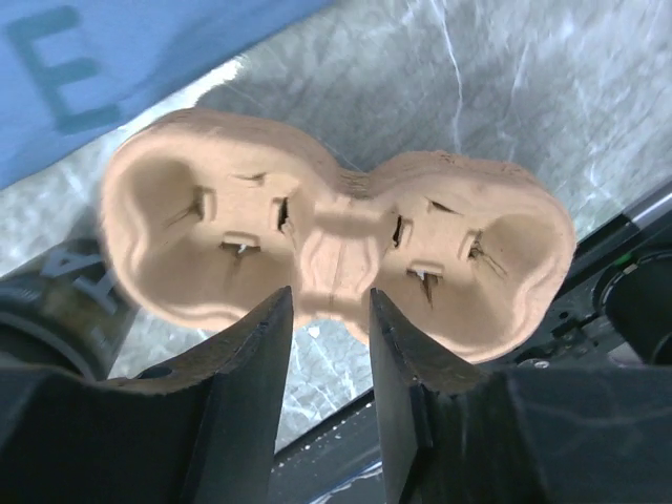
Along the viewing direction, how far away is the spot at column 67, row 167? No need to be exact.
10 inches from the camera.

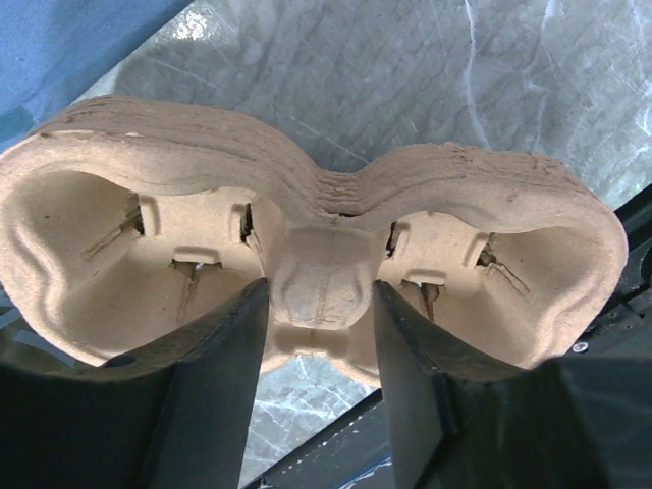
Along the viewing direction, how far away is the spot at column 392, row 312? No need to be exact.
4 inches from the camera.

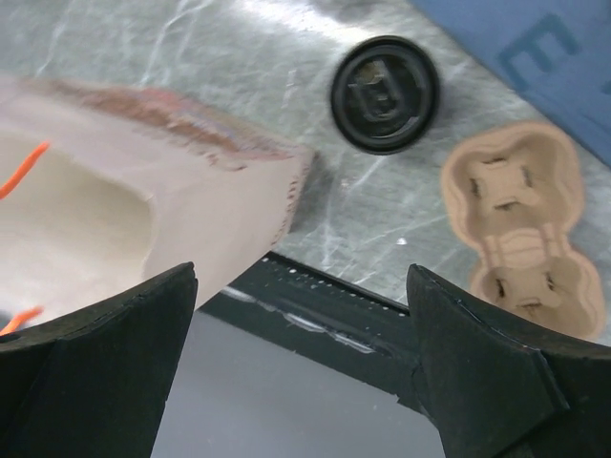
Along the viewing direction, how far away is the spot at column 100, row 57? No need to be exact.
18 inches from the camera.

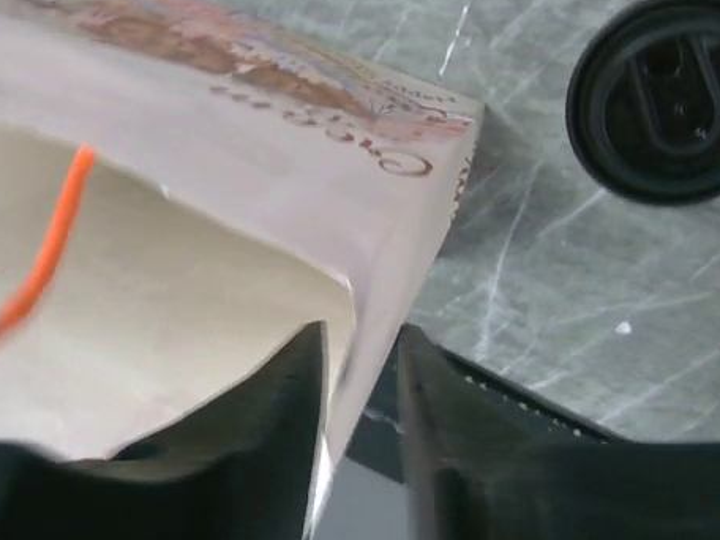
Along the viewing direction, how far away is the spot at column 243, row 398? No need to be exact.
4 inches from the camera.

